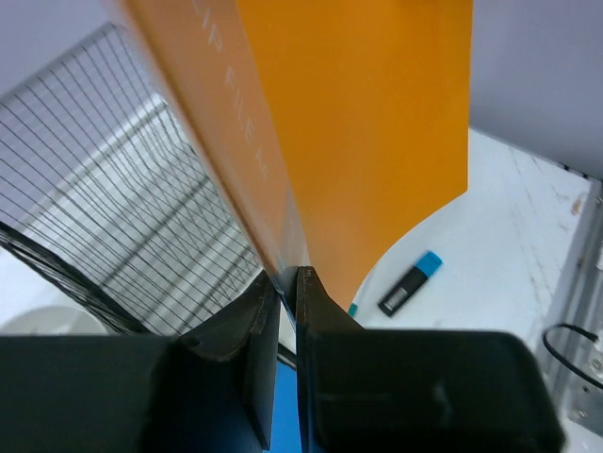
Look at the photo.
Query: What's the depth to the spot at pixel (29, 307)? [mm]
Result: About 485 mm.
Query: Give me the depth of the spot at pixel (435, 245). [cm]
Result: Estimated at 51.7 cm.
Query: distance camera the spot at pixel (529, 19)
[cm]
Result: That's 47.9 cm.
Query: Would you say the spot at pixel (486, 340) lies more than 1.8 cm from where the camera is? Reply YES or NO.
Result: YES
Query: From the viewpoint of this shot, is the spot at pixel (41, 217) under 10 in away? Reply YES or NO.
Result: NO
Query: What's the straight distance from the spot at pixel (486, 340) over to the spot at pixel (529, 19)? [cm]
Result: Just about 60.0 cm.
